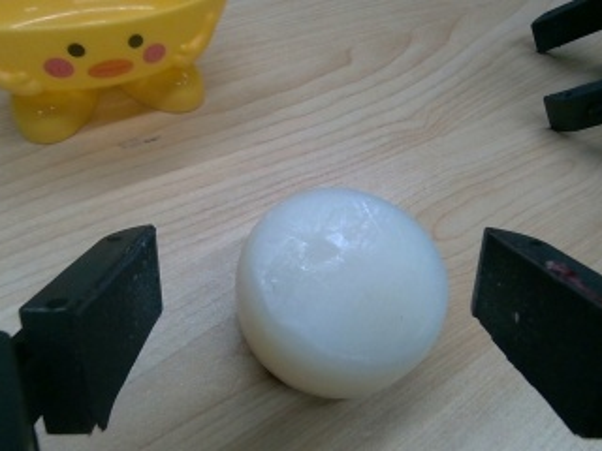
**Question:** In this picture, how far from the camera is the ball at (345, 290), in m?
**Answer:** 0.114m, roughly.

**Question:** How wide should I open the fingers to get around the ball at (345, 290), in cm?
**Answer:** Maybe 6.2cm.

